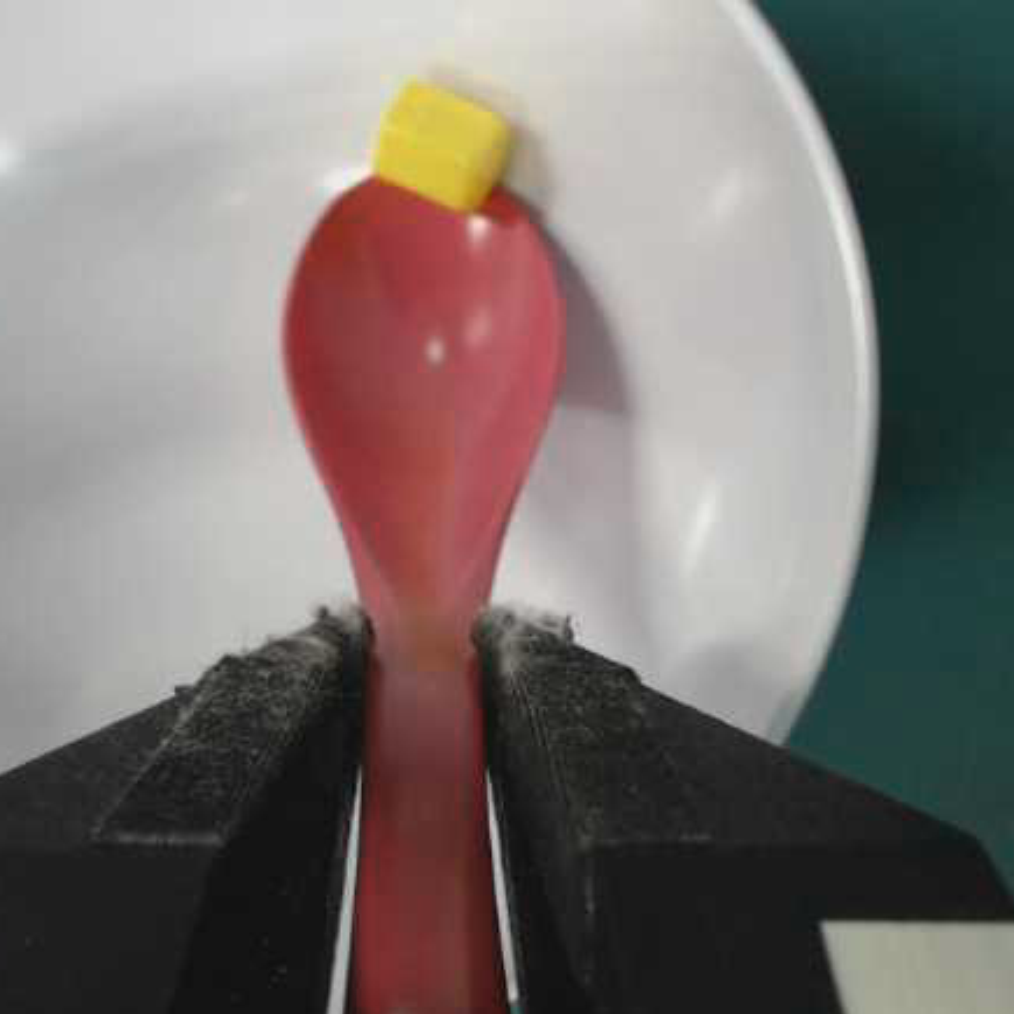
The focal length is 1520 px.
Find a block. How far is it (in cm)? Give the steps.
Pixel: (444, 141)
Endpoints: (421, 196), (465, 93)
Span in pixels = sqrt((465 - 421)^2 + (196 - 93)^2) = 112 px
Actual span: about 1.5 cm
Distance from the camera = focal length * actual span / span in pixels = 1520 * 1.5 / 112 = 20.4 cm
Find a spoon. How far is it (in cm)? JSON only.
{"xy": [425, 397], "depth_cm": 17.6}
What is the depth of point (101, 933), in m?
0.08
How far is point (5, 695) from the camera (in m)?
0.22
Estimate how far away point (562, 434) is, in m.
0.21
